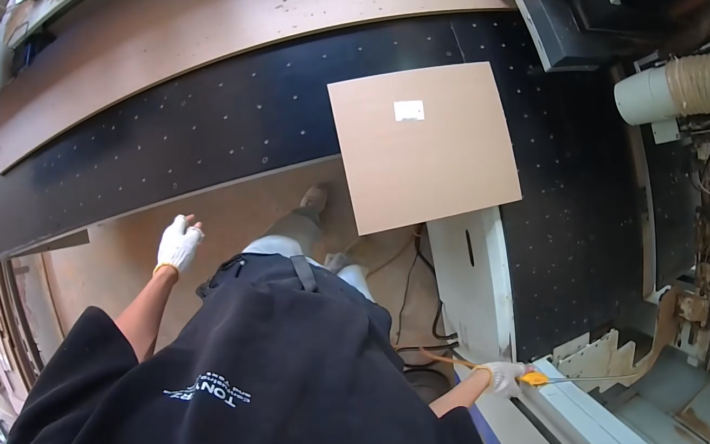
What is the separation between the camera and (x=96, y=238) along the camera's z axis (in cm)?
140.6

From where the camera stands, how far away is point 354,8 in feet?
2.072

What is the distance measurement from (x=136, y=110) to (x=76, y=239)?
1084 mm

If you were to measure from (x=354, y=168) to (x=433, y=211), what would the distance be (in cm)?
18.0

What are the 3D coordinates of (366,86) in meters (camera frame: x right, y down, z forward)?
(0.025, -0.279, 0.649)

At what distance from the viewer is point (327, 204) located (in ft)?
4.791

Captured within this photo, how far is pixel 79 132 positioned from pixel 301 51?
642 mm

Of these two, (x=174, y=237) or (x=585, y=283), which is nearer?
(x=174, y=237)

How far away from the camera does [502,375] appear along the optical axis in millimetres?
623

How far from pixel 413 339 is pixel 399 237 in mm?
497

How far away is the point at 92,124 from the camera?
64.7 cm

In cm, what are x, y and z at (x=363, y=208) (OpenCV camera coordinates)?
(1.6, -2.7, 66.6)

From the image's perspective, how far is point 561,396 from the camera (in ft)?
1.794

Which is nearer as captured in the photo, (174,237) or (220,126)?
(174,237)

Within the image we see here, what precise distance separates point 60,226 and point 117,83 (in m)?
0.431

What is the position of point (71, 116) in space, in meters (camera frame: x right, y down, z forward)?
(-0.769, -0.279, 0.628)

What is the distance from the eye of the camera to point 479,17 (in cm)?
65.0

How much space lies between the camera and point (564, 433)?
1.558 feet

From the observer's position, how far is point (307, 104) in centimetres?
66.6

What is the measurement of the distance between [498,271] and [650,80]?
0.540 metres

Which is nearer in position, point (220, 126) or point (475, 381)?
point (475, 381)
